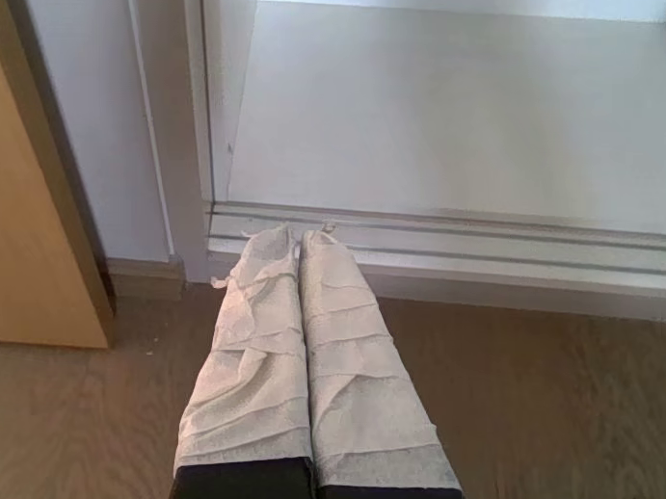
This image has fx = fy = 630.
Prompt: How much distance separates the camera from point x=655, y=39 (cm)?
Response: 122 cm

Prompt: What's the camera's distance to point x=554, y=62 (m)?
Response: 1.16 m

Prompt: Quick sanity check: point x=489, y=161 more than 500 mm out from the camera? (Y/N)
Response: Y

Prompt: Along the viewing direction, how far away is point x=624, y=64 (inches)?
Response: 46 in

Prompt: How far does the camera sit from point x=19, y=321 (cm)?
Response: 73 cm

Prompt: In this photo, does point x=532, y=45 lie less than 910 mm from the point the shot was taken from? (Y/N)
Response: N

